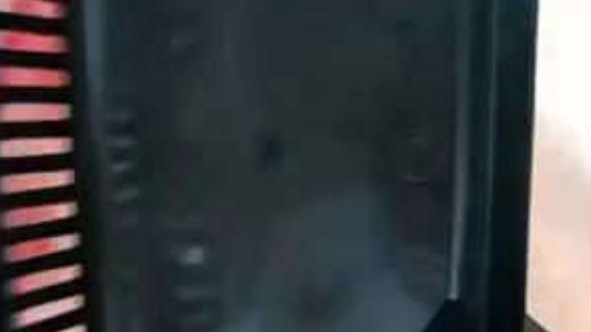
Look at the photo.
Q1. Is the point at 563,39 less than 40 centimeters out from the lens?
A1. Yes

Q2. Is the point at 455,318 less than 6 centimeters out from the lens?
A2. No

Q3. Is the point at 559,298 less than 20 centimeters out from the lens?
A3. No

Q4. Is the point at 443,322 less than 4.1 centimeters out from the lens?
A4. No

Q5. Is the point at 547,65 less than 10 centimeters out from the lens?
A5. No

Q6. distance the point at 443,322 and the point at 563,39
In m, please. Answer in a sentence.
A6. The point at 563,39 lies at a distance from the point at 443,322 of about 0.252 meters.

